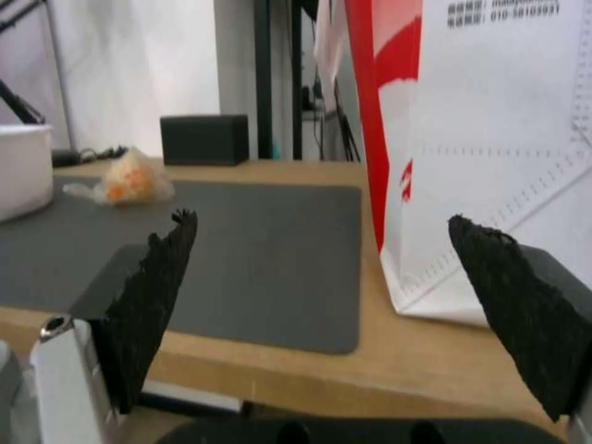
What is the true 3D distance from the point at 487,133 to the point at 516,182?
0.029 m

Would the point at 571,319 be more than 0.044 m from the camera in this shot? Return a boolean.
true

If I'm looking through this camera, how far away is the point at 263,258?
0.322 m

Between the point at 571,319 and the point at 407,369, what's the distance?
0.132 m

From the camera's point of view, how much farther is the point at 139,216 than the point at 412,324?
0.224 m

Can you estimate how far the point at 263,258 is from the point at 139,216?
0.242 m

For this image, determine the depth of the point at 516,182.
0.187 m

